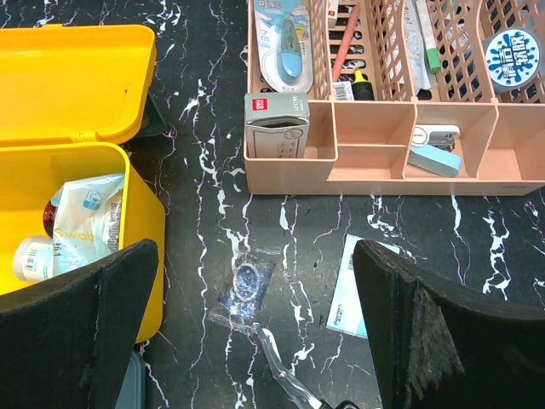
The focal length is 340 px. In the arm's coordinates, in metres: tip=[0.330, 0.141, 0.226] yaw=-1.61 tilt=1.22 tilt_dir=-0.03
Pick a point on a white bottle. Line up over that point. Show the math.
White bottle: pixel (32, 259)
Going straight down, the gripper lands at: (265, 291)
Gap right in the image: about -0.212 m
Gap up in the image: about 0.025 m
Image right, in the arm's axes = (cos(yaw), sin(yaw)) = (cos(-1.61), sin(-1.61)) = (-0.039, -0.999)
Image up, in the arm's axes = (-sin(yaw), cos(yaw)) = (0.999, -0.039)
Move = gap right * image right + gap up * image up = -0.212 * (-0.039, -0.999) + 0.025 * (0.999, -0.039) = (0.033, 0.211) m
New position = tip + move = (0.330, 0.141) + (0.033, 0.211) = (0.363, 0.352) m
Length of the move = sqrt(0.033^2 + 0.211^2) = 0.214 m
Lined up already (within 0.02 m)? 0.214 >= 0.02, so no
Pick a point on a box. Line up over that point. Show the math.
Box: pixel (277, 117)
Going straight down, the gripper lands at: (265, 291)
Gap right in the image: about 0.012 m
Gap up in the image: about 0.129 m
Image right, in the arm's axes = (cos(yaw), sin(yaw)) = (cos(-1.61), sin(-1.61)) = (-0.039, -0.999)
Image up, in the arm's axes = (-sin(yaw), cos(yaw)) = (0.999, -0.039)
Move = gap right * image right + gap up * image up = 0.012 * (-0.039, -0.999) + 0.129 * (0.999, -0.039) = (0.128, -0.017) m
New position = tip + move = (0.330, 0.141) + (0.128, -0.017) = (0.458, 0.124) m
Length of the move = sqrt(0.128^2 + (-0.017)^2) = 0.129 m
Lined up already (within 0.02 m)? 0.129 >= 0.02, so no
